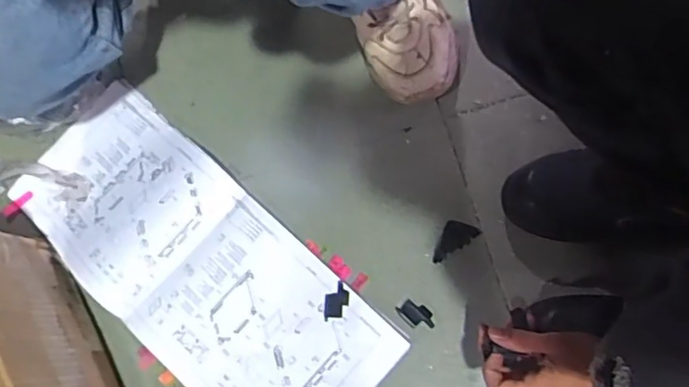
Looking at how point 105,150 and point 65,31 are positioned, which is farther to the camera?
point 105,150

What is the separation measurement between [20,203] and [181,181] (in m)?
0.233

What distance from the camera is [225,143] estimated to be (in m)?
0.776

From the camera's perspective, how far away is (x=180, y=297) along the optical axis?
69.4 centimetres

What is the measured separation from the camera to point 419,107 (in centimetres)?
74.1

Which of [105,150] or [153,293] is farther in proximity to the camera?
[105,150]

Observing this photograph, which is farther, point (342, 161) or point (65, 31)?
point (342, 161)

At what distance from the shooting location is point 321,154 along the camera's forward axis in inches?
29.37

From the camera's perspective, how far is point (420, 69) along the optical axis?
70.9 centimetres

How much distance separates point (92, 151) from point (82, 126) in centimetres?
4.1

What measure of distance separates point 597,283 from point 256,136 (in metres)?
0.442

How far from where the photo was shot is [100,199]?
75.0 centimetres

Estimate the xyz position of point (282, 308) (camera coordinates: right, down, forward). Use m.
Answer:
(-0.071, 0.133, 0.686)

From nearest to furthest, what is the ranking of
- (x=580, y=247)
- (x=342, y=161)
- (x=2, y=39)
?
1. (x=2, y=39)
2. (x=580, y=247)
3. (x=342, y=161)

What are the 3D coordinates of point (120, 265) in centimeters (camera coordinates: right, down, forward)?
(-26.1, 8.4, 69.4)

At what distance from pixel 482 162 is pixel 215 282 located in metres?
0.348

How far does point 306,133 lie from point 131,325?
0.312 metres

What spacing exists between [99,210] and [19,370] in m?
0.234

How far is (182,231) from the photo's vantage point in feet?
2.314

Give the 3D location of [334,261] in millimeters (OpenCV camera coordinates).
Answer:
(-12, 81, 704)

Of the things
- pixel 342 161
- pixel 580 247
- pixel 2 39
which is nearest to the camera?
pixel 2 39

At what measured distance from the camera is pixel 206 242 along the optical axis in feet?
2.323

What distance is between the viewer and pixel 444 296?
2.204 feet
